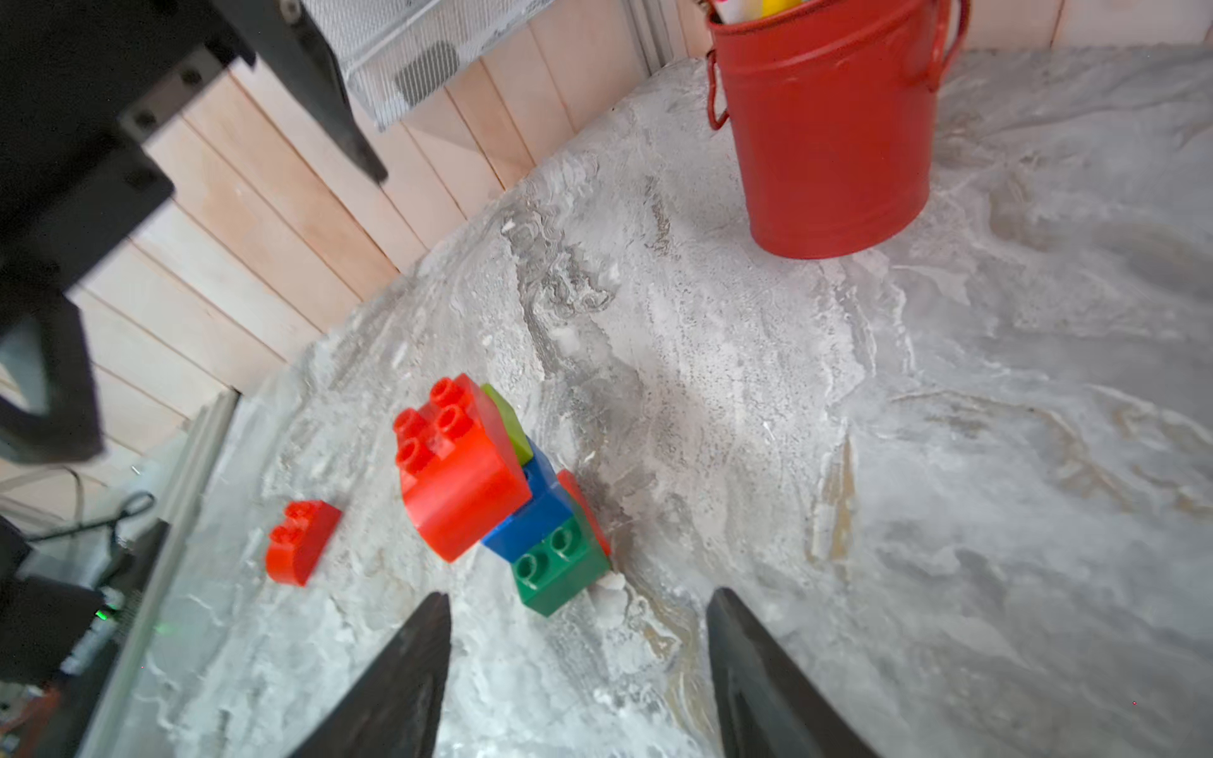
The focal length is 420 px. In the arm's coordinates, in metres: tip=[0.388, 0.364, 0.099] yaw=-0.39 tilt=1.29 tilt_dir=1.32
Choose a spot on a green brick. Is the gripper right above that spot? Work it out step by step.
Green brick: at (566, 561)
Where the gripper would land: (690, 695)
Offset right in the picture ≈ -0.029 m
Offset up in the picture ≈ 0.034 m
Picture right, in the arm's axes = (cos(yaw), sin(yaw)) = (cos(-0.39), sin(-0.39)) = (0.925, -0.380)
Picture up, in the arm's axes = (-sin(yaw), cos(yaw)) = (0.380, 0.925)
Move = offset right · picture right + offset up · picture up = -0.029 · (0.925, -0.380) + 0.034 · (0.380, 0.925) = (-0.014, 0.042) m
Target = tip + move = (0.388, 0.364) + (-0.014, 0.042) = (0.374, 0.406) m
Length of the move = √((-0.014)² + 0.042²) = 0.044 m
Lined up (within 0.02 m)? 0.044 ≥ 0.02, so no
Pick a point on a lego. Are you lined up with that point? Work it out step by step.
Lego: at (301, 535)
Where the gripper would land: (690, 695)
Offset right in the picture ≈ -0.248 m
Offset up in the picture ≈ 0.100 m
Picture right, in the arm's axes = (cos(yaw), sin(yaw)) = (cos(-0.39), sin(-0.39)) = (0.925, -0.380)
Picture up, in the arm's axes = (-sin(yaw), cos(yaw)) = (0.380, 0.925)
Move = offset right · picture right + offset up · picture up = -0.248 · (0.925, -0.380) + 0.100 · (0.380, 0.925) = (-0.191, 0.187) m
Target = tip + move = (0.388, 0.364) + (-0.191, 0.187) = (0.197, 0.551) m
Length of the move = √((-0.191)² + 0.187²) = 0.267 m
Lined up (within 0.02 m)? 0.267 ≥ 0.02, so no
